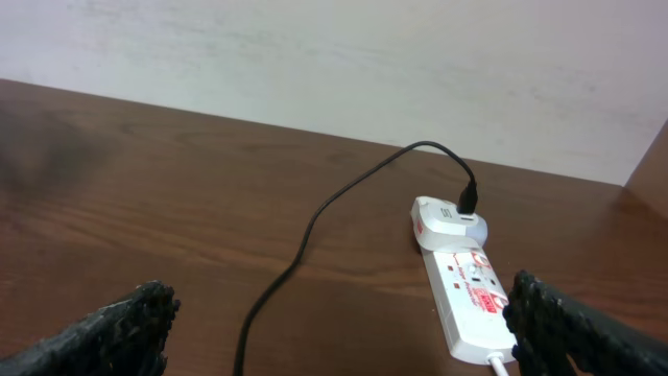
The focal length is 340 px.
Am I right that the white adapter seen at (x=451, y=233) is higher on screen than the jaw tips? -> yes
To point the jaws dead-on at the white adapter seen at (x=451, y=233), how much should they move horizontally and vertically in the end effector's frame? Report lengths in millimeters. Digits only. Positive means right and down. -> [118, 111]
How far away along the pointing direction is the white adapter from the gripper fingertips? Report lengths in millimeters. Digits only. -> 215
